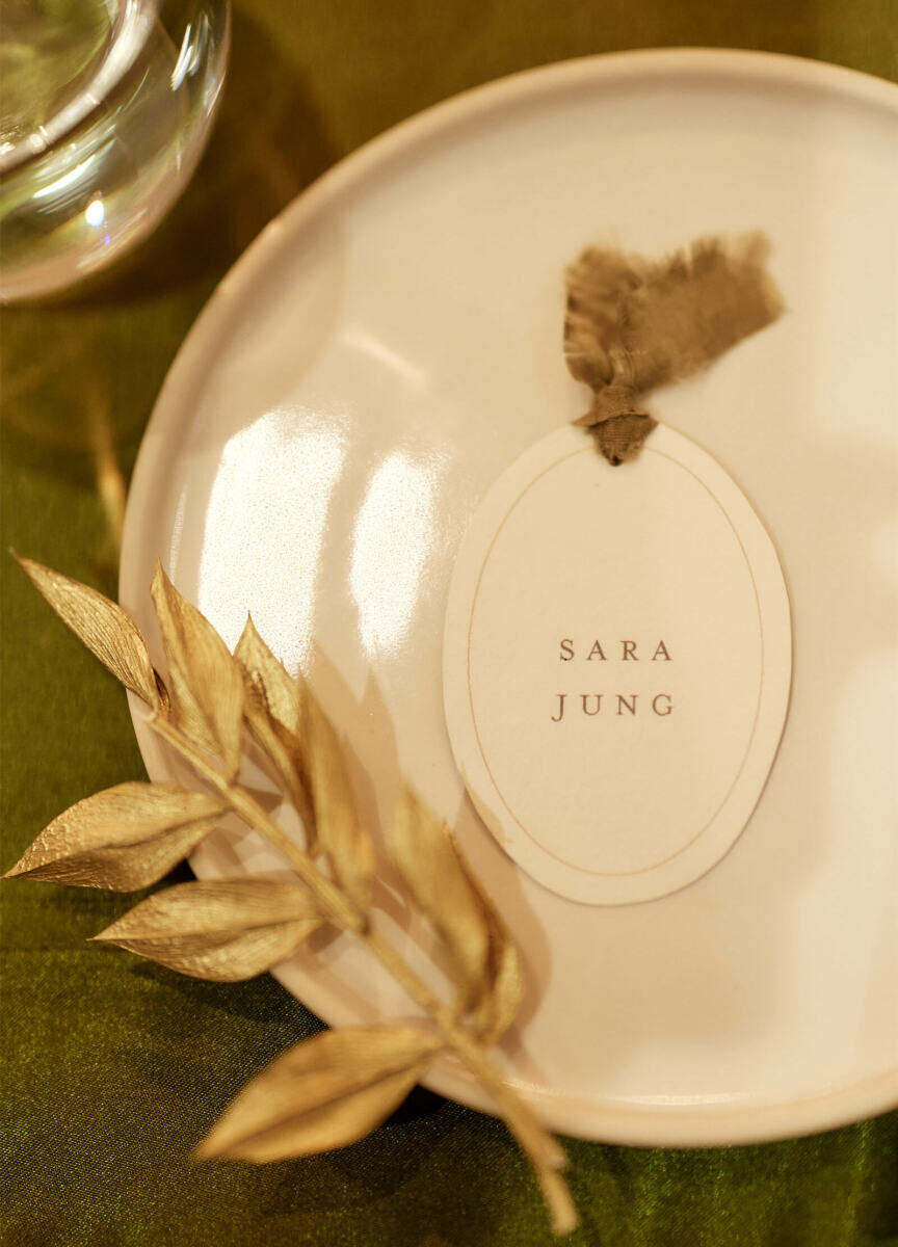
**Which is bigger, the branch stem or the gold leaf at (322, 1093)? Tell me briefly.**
Larger one: the branch stem.

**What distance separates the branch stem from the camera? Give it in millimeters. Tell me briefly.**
Roughly 250 mm from the viewpoint.

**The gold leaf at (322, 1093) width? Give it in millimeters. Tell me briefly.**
Approximately 20 mm.

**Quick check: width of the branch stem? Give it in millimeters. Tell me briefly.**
About 3 mm across.

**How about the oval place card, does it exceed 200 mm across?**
No.

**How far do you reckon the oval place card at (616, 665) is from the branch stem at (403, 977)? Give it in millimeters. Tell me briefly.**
Approximately 75 mm.

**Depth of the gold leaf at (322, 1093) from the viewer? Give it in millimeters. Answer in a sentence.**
I'd say 237 mm.

